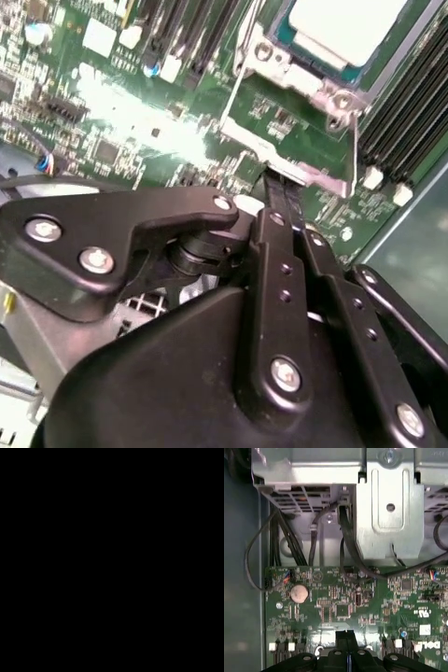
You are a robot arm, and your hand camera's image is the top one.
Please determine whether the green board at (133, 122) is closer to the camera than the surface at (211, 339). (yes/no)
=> no
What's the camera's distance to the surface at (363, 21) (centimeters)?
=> 16.1 cm
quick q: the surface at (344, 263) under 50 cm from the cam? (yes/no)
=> yes
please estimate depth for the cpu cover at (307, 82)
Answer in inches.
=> 7.0 in
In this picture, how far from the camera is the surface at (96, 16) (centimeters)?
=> 17.5 cm
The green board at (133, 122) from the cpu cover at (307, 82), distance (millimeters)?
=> 92 mm
